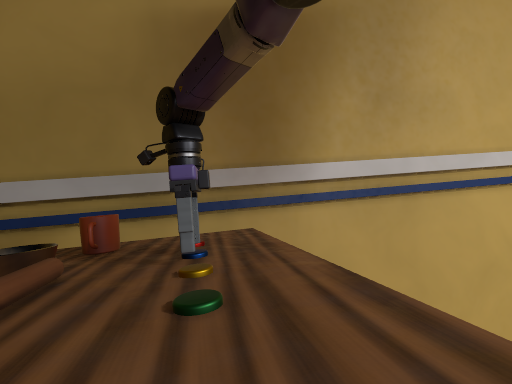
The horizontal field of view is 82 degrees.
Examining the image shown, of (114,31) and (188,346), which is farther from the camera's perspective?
(114,31)

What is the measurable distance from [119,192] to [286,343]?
0.996m

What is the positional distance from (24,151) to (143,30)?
61.5cm

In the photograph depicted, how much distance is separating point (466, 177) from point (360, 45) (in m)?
0.815

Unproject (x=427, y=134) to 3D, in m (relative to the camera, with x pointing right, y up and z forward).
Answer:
(0.810, 0.272, 1.380)

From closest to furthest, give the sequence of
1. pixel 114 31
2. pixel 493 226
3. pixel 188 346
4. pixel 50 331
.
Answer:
pixel 188 346, pixel 50 331, pixel 114 31, pixel 493 226

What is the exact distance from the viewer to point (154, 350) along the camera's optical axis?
21.9 cm

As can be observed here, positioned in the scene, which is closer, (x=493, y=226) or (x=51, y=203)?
(x=51, y=203)

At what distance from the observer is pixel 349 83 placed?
4.264 ft

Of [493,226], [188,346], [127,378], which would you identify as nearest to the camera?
[127,378]

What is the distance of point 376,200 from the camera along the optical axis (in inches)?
51.60

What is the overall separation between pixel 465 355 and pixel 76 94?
126.1 cm

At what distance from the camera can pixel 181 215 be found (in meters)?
0.508

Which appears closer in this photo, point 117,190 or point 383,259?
point 117,190

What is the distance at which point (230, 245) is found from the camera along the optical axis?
67.2 cm

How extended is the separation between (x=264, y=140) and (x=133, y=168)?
522mm

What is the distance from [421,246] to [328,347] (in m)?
1.364

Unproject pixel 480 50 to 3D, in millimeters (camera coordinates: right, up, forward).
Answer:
(1124, 708, 1463)

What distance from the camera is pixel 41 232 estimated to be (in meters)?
1.022

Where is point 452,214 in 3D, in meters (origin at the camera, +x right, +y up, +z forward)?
(0.939, -0.108, 1.396)

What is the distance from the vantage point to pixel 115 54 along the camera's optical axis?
3.586 feet

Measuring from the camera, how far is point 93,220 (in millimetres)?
700

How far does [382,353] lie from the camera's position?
0.190 meters
